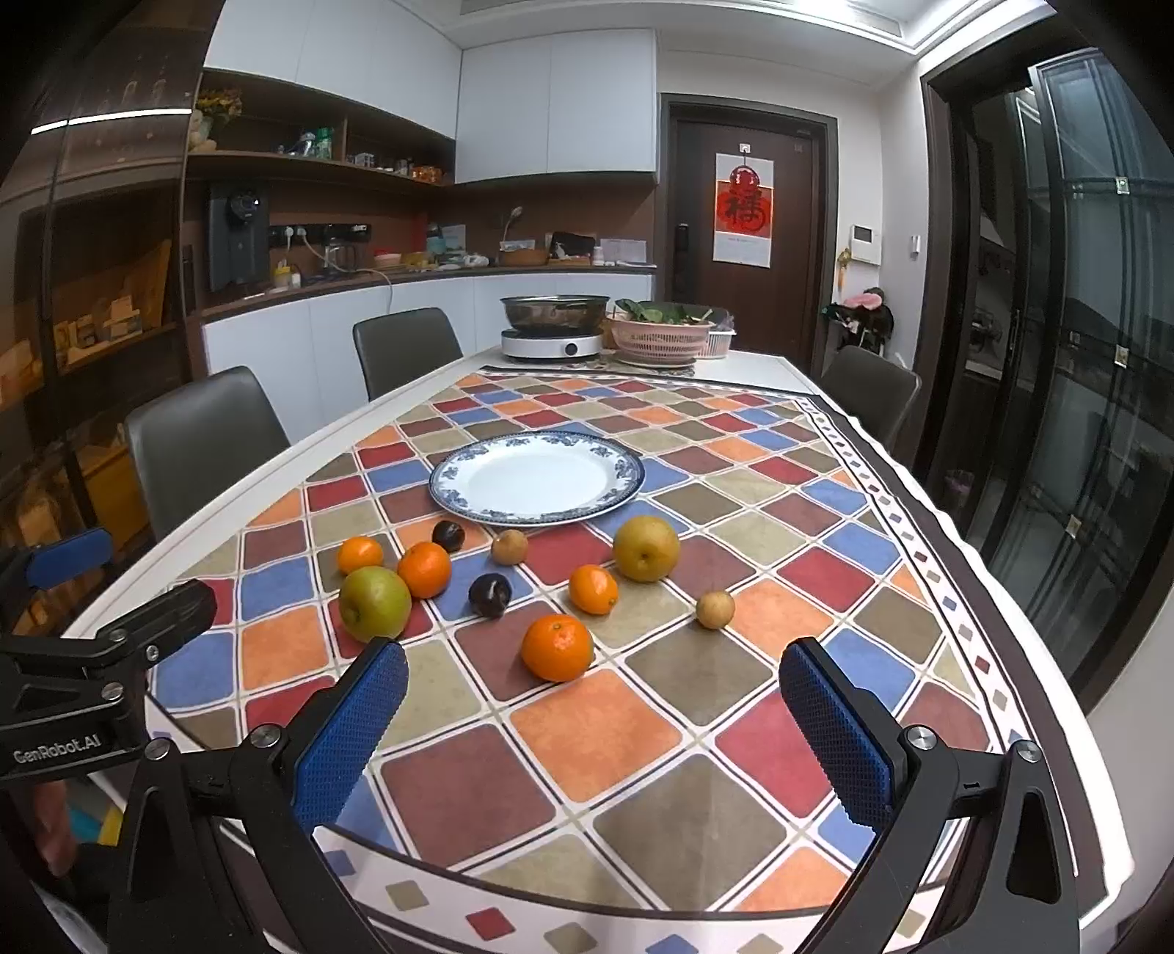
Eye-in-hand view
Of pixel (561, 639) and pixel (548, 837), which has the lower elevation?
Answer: pixel (548, 837)
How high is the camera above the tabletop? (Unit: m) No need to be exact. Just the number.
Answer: 0.21
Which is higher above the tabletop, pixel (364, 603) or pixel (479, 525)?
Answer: pixel (364, 603)
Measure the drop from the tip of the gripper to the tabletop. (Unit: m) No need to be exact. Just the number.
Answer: 0.11
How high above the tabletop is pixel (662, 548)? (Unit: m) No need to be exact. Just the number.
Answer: 0.03
